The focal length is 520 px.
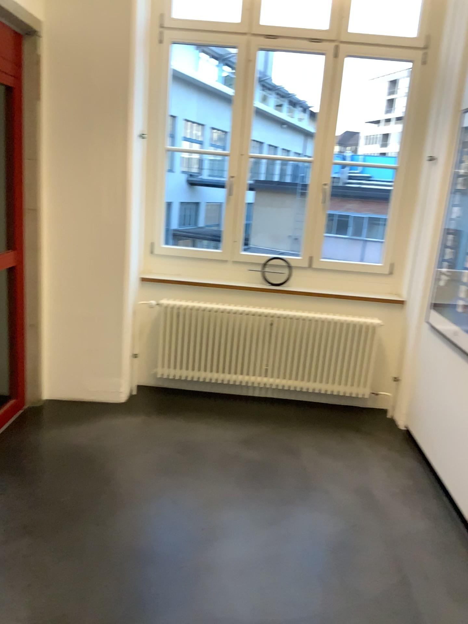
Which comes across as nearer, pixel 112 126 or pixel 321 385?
pixel 112 126

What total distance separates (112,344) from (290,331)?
1287 mm

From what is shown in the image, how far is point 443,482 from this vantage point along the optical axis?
2875 mm

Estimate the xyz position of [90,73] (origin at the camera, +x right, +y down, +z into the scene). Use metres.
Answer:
(-0.90, -1.46, 3.27)

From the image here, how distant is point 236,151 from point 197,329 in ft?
4.45

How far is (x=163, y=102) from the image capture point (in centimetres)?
383

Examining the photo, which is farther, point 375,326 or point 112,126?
point 375,326

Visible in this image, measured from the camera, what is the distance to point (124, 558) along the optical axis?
87.8 inches

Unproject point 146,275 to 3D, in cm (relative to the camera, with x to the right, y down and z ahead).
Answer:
(-67, -23, 399)

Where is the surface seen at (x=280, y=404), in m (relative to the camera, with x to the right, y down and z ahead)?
(0.36, 0.76, 3.96)

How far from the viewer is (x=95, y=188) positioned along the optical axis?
3430 mm

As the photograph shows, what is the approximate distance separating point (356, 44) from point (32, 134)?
7.49ft

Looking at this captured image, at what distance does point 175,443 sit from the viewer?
325 centimetres

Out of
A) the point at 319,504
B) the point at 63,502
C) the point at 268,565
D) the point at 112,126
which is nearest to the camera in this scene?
the point at 268,565

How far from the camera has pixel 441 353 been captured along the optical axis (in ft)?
10.2

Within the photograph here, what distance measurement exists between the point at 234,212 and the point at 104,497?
2.24 m

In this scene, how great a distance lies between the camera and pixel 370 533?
2.53m

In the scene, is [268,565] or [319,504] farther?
[319,504]

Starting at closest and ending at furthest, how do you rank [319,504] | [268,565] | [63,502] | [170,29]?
[268,565]
[63,502]
[319,504]
[170,29]

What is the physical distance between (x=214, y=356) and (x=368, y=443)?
125 centimetres

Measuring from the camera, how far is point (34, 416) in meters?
3.44

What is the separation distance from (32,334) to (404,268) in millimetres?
2688

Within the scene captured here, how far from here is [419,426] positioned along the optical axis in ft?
11.1
